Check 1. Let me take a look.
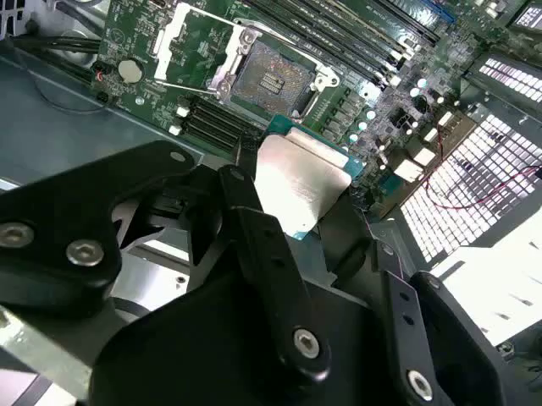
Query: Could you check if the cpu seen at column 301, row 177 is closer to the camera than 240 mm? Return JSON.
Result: {"answer": true}
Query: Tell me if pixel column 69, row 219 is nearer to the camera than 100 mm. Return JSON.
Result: {"answer": true}
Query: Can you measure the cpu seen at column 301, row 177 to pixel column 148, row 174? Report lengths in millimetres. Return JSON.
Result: {"answer_mm": 74}
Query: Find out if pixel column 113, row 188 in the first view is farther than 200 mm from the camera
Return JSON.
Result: {"answer": false}
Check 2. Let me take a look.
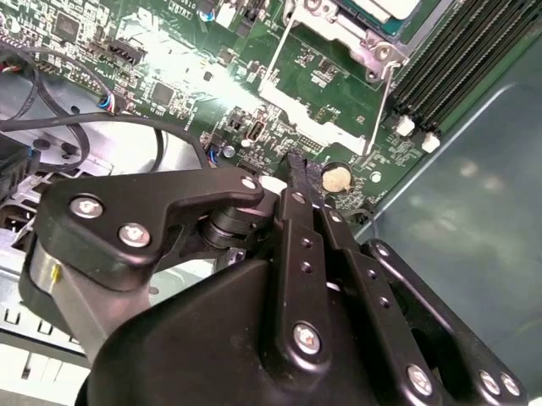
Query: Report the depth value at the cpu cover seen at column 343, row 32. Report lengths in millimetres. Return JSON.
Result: {"answer_mm": 173}
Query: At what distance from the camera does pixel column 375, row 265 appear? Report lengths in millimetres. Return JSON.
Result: {"answer_mm": 100}
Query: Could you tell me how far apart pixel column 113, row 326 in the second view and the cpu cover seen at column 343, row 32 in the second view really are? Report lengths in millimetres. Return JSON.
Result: {"answer_mm": 171}
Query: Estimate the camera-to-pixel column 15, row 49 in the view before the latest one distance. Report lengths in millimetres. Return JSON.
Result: {"answer_mm": 272}
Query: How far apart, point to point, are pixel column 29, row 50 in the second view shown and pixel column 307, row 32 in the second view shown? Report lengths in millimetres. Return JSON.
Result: {"answer_mm": 157}
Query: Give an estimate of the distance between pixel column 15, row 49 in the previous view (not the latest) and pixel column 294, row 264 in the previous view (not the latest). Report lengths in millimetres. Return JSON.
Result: {"answer_mm": 321}
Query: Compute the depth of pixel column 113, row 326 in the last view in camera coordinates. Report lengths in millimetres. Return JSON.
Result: {"answer_mm": 63}
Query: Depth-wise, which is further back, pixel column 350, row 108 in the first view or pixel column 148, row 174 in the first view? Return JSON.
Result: {"answer": "pixel column 350, row 108 in the first view"}
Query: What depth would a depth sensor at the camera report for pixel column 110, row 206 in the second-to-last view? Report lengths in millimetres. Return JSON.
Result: {"answer_mm": 74}
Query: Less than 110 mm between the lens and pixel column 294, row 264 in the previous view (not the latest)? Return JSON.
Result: {"answer": true}
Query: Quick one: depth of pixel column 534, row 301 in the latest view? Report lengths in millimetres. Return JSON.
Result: {"answer_mm": 128}
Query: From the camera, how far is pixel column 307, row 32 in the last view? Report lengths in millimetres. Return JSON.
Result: {"answer_mm": 180}
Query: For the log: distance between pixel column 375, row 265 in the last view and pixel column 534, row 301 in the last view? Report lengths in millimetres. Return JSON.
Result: {"answer_mm": 78}
